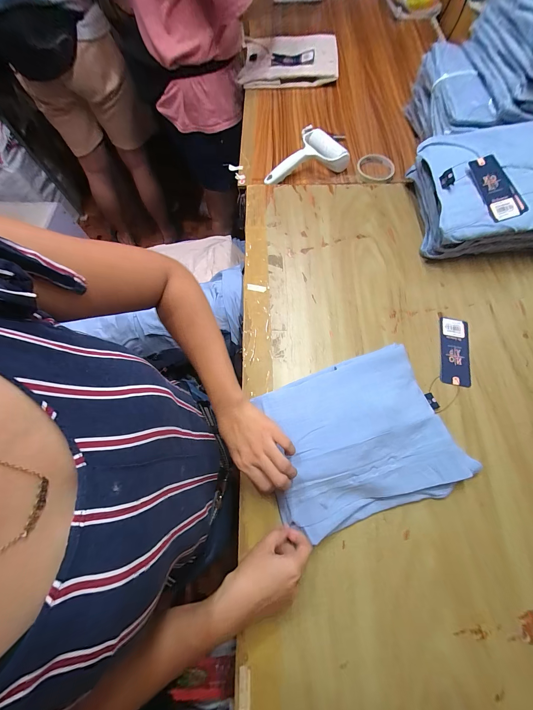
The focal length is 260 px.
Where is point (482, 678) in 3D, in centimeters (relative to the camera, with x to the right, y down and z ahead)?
(24.5, 36.8, 29.7)

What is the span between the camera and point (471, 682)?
0.297 m

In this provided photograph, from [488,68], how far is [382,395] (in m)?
0.672

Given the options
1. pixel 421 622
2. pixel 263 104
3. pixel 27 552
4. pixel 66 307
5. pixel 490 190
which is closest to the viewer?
pixel 27 552

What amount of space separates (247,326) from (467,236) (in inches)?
15.70

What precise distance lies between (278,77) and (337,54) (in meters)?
0.190

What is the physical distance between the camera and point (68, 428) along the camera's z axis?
167mm

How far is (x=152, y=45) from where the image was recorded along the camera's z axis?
69.5 cm

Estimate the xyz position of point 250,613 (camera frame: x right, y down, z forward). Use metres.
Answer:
(-0.016, 0.256, 0.259)

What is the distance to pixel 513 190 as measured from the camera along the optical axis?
43.1 centimetres

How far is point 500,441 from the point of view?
0.382 meters

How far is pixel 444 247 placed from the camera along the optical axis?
46.4cm

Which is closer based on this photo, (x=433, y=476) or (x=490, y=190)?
(x=433, y=476)

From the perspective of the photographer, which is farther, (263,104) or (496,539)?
(263,104)

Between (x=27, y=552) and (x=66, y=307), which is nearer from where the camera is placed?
(x=27, y=552)

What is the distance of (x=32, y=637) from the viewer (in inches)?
5.32

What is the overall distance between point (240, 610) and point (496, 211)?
0.657 metres

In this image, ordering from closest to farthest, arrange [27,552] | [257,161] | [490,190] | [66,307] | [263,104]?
1. [27,552]
2. [66,307]
3. [490,190]
4. [257,161]
5. [263,104]

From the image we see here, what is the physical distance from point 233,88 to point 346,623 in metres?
1.225

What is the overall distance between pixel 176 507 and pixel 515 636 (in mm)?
428

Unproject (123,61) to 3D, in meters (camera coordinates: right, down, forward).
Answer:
(-0.486, -0.995, 0.887)

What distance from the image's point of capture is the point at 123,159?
4.079ft

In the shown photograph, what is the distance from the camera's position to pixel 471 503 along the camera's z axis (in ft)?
1.176
